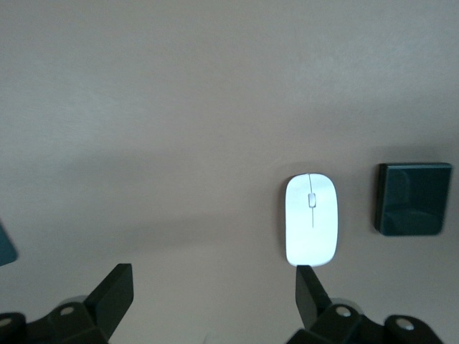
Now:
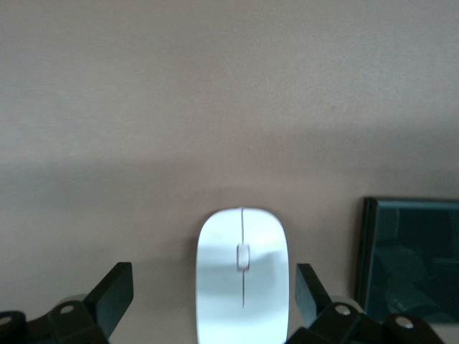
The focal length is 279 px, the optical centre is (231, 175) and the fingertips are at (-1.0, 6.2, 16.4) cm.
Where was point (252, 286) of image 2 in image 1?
[318, 216]
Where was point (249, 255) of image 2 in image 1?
[315, 199]
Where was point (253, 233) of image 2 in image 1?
[317, 187]
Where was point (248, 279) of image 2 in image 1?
[315, 212]
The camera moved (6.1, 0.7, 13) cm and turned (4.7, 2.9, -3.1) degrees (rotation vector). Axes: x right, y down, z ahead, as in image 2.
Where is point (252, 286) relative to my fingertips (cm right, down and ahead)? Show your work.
Same point in image 1: (318, 216)
Lens distortion: small
Corrected for the turn = (318, 216) rotated by (-4.7, -2.9, 3.1) degrees = (301, 243)
Shift in x = 301 − 252 = 49 px
Pixels from centre = 301 − 231 = 70 px
Depth = (focal length × move right − pixels from centre × move ahead) ÷ shift = (279 × 6.1 − 70 × 13) ÷ 49 = (1701.9 − 910) ÷ 49 = 791.9 ÷ 49 = 16.2 cm
Right of the camera = (x − centre x) × depth ÷ focal length = (252 − 231) × 16.2 ÷ 279 = 1.2 cm
Down from the camera = (y − centre y) × depth ÷ focal length = (286 − 175) × 16.2 ÷ 279 = 6.4 cm
Offset = (right, down, depth) − fingertips = (1.2, 6.4, 16.2) − (-1.0, 6.2, 16.4) = (2.2, 0.2, -0.2) cm
Would the fingertips close on that exact spot? maybe
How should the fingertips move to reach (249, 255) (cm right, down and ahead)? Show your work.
Same point in image 1: (315, 199)
Lens distortion: small
Corrected for the turn = (315, 199) rotated by (-4.7, -2.9, 3.1) degrees = (299, 226)
Shift in x = 299 − 249 = 50 px
Pixels from centre = 299 − 231 = 68 px
Depth = (focal length × move right − pixels from centre × move ahead) ÷ shift = (279 × 6.1 − 68 × 13) ÷ 50 = (1701.9 − 884) ÷ 50 = 817.9 ÷ 50 = 16.4 cm
Right of the camera = (x − centre x) × depth ÷ focal length = (249 − 231) × 16.4 ÷ 279 = 1.1 cm
Down from the camera = (y − centre y) × depth ÷ focal length = (255 − 175) × 16.4 ÷ 279 = 4.7 cm
Offset = (right, down, depth) − fingertips = (1.1, 4.7, 16.4) − (-1.0, 6.2, 16.4) = (2.1, -1.5, 0.0) cm
Would the fingertips close on that exact spot? maybe
